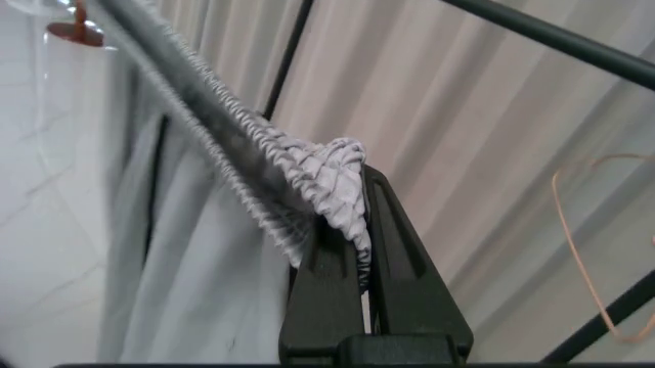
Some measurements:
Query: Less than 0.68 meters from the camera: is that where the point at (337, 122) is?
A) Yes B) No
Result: B
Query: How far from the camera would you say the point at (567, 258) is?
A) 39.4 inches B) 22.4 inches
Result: A
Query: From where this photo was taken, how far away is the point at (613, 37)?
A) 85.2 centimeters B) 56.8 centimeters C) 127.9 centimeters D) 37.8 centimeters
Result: A
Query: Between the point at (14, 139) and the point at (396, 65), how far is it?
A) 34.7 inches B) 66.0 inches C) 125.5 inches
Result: B
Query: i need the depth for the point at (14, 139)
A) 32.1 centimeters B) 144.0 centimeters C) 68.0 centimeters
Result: B
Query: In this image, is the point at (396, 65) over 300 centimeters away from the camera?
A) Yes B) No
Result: B
